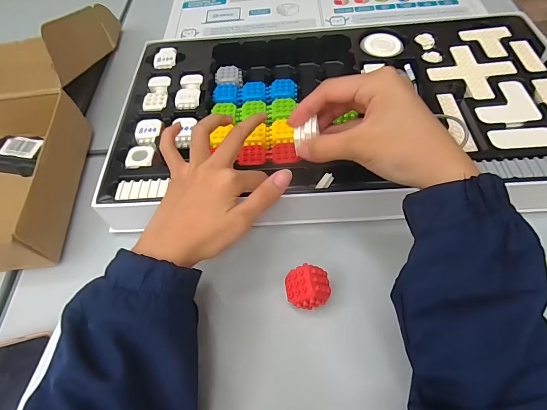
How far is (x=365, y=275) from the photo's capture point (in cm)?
33.2

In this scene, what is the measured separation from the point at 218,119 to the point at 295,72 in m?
0.25

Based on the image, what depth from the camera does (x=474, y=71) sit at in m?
0.42

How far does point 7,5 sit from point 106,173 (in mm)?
492

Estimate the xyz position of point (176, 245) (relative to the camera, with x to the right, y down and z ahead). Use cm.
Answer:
(-7.8, 3.3, 27.2)

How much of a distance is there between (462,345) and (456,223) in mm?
74

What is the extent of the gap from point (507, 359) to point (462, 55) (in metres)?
0.39

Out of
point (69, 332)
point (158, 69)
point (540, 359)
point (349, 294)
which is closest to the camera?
point (540, 359)

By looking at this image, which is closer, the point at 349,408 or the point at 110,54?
the point at 349,408

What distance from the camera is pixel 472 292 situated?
0.669 feet

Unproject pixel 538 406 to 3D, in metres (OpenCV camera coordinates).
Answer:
(0.152, 0.116, 0.195)

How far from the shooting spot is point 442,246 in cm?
21.3

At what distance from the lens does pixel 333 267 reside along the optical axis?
34.4cm

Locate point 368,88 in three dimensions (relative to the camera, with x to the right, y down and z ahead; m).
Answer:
(0.068, -0.083, 0.241)

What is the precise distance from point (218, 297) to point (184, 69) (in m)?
0.31

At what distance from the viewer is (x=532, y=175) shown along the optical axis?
33.2 centimetres

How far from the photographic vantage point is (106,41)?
1.785 ft

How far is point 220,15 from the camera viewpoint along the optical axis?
2.003 ft

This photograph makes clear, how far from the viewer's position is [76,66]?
1.484 ft

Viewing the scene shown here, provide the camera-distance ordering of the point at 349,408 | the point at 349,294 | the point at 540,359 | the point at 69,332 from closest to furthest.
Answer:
the point at 540,359 → the point at 69,332 → the point at 349,408 → the point at 349,294

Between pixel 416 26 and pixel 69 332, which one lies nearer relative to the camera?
pixel 69 332

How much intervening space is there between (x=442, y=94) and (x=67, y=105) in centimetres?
46.2

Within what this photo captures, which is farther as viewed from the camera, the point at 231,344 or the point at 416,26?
the point at 416,26
